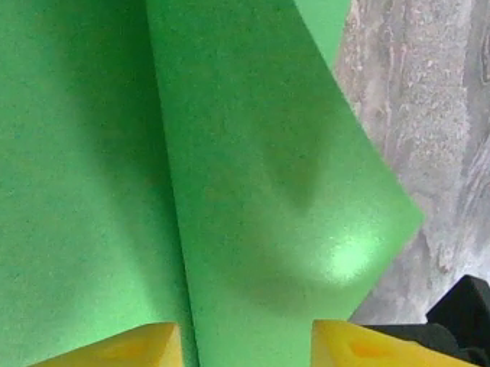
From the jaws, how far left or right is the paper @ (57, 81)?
Roughly 1.1 in left for the paper @ (57, 81).
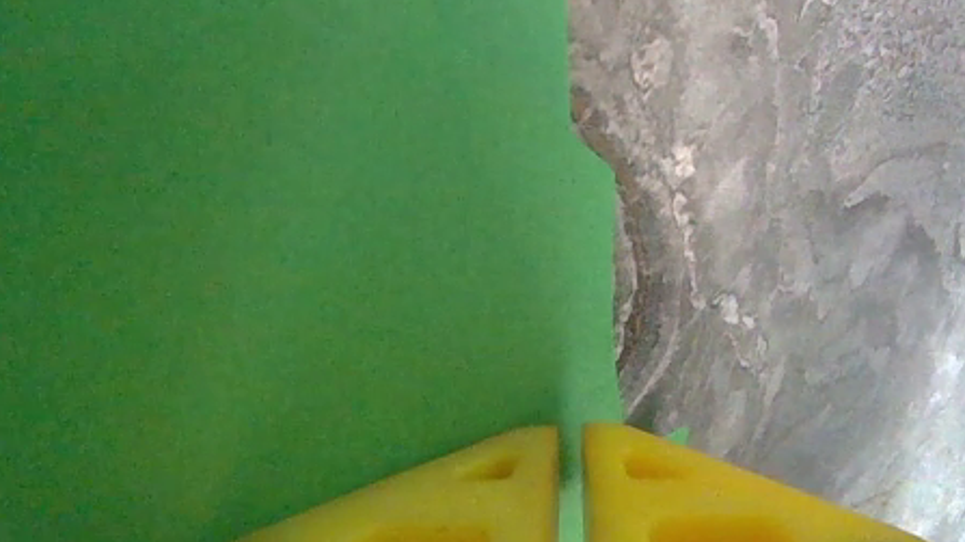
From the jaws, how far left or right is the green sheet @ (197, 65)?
Roughly 0.9 in left for the green sheet @ (197, 65).
